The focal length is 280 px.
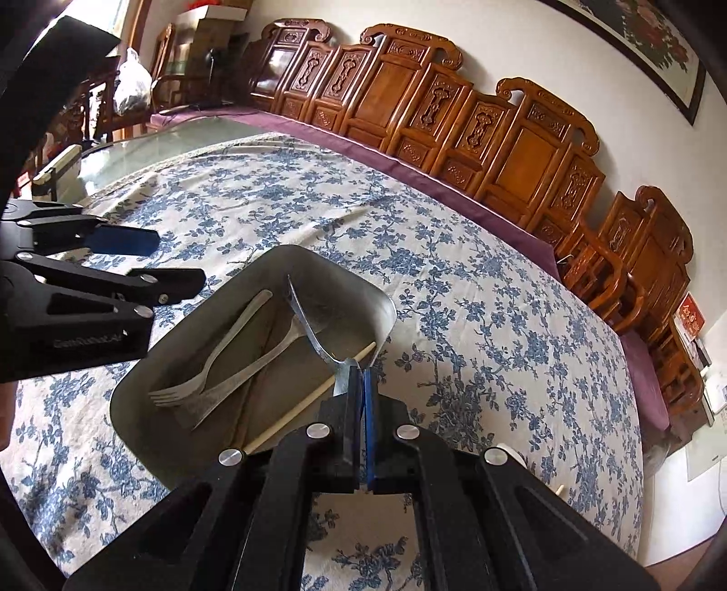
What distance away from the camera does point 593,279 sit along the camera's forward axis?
650 mm

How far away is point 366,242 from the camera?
376 millimetres

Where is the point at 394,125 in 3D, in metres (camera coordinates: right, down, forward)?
(0.145, -0.816, 1.067)

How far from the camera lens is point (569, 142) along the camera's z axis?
79.1 centimetres

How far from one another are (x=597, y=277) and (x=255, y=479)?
0.97 meters

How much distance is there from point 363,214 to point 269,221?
0.15 m

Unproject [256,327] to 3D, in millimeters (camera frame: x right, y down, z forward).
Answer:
(-93, 18, 234)

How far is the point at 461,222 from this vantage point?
53.8cm

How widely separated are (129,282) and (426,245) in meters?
0.40

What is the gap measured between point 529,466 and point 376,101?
139.4 cm

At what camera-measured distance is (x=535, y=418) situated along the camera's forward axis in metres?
0.26

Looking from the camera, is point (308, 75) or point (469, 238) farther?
point (308, 75)

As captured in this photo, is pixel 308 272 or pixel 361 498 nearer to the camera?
pixel 361 498

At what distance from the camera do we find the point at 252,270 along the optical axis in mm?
215

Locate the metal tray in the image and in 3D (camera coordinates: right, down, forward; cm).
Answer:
(136,387), at (-14.2, 5.1, 12.9)

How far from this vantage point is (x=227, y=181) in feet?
1.28

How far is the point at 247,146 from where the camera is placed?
1.613 feet

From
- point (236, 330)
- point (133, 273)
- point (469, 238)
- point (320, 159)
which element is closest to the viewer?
point (133, 273)
